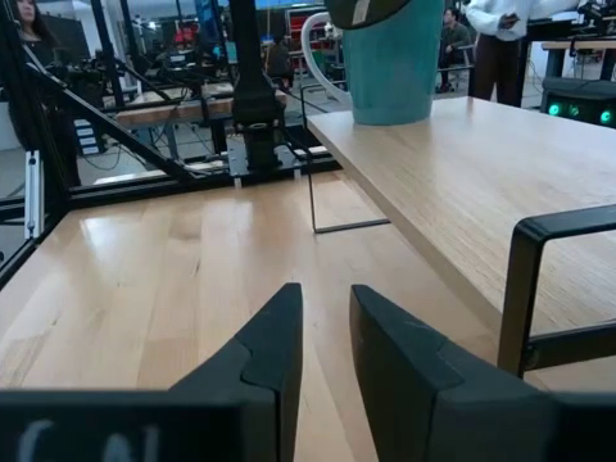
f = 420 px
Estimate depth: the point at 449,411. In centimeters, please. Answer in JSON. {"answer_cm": 5.6}
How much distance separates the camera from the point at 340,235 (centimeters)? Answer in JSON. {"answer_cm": 52.7}
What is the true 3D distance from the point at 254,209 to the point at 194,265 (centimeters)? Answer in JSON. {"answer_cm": 16.9}
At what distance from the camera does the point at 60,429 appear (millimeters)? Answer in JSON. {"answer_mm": 34}
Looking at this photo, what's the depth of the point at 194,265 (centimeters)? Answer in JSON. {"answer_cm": 48.2}
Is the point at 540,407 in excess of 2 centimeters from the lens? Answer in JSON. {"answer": true}
